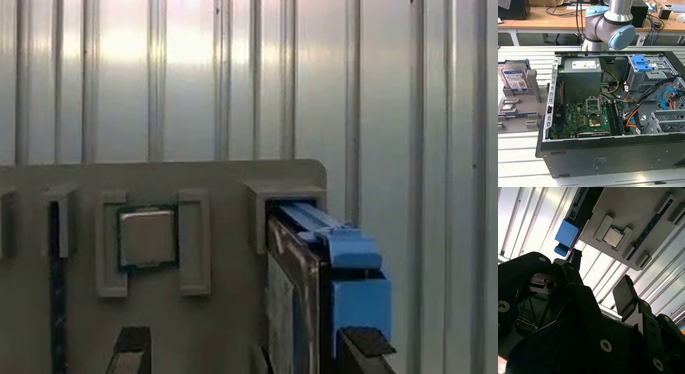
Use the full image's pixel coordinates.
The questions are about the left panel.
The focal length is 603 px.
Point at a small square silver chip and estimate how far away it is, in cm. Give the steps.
Location: (148, 237)
Edge pixels: (146, 209), (148, 266)
Span in the image = √((148 − 146)² + (266 − 209)²) = 57 px
Actual span ≈ 3.3 cm
Depth = focal length × actual span / span in the image = 603 × 3.3 / 57 = 34.9 cm
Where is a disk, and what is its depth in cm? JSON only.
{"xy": [330, 283], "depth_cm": 20.6}
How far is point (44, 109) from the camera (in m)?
0.361
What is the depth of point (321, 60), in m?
0.369
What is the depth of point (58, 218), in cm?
33.4
